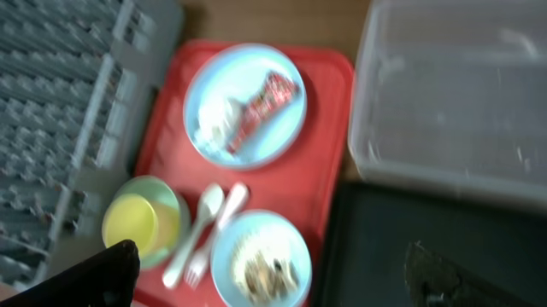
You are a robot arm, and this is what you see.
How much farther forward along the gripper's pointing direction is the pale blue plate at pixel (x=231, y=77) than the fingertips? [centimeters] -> I'd say 36.8 cm.
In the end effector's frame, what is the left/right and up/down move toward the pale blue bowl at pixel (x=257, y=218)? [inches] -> Shift 0.7 in left and 5.6 in down.
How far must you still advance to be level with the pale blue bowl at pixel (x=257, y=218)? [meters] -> 0.201 m more.
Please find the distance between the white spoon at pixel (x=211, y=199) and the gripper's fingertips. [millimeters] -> Close to 310 mm.
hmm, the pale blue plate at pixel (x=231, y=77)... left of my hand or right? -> Easy: left.
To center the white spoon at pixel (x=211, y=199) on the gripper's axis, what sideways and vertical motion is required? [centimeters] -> It's 8.6 cm left and 15.2 cm down in the gripper's frame.
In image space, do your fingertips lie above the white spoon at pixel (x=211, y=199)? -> No.
